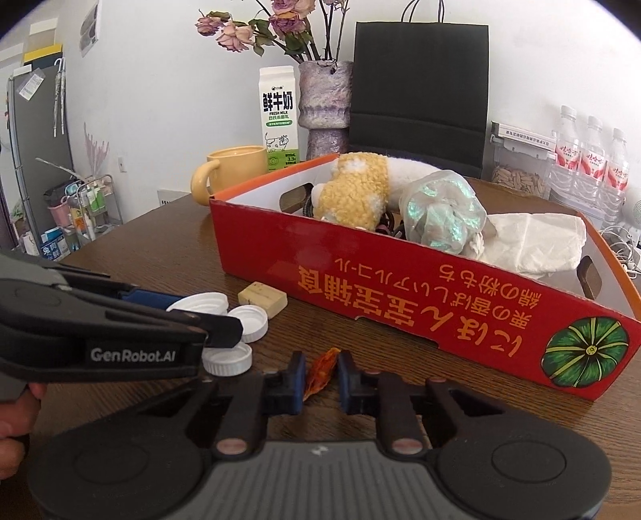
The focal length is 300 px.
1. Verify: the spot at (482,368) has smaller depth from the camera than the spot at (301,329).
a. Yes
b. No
a
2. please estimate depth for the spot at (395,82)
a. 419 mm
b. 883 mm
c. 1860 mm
a
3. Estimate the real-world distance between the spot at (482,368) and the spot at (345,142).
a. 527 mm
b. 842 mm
a
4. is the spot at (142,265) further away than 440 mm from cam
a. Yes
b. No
b
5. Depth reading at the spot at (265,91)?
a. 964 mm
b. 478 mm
b
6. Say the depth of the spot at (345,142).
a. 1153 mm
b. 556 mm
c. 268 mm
b
